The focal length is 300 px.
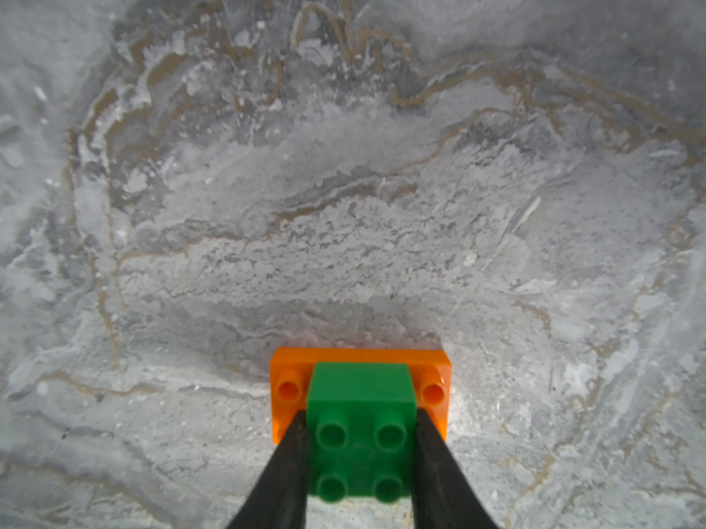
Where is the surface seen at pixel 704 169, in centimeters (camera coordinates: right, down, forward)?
(11.5, -2.9, 9.2)

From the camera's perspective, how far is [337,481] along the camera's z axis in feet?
0.285

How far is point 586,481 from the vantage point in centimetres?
11.7

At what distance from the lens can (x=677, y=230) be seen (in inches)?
3.78

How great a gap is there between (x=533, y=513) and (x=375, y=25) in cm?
17.6

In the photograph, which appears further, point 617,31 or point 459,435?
point 459,435

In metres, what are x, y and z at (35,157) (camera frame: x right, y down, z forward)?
(-0.095, -0.030, 0.092)

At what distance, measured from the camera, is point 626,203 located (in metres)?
0.094

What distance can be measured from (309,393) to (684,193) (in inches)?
5.28

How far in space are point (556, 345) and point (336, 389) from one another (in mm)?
80

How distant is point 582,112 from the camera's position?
0.291ft

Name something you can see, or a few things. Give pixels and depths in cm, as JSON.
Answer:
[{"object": "long orange brick", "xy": [357, 359], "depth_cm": 9.8}, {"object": "held green brick", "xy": [361, 439], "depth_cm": 8.4}]

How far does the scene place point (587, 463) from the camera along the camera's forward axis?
0.115m

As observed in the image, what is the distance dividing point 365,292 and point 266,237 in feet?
0.119

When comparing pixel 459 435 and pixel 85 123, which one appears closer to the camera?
pixel 85 123

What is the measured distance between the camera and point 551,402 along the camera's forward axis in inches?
4.30

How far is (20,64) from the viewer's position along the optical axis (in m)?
0.087
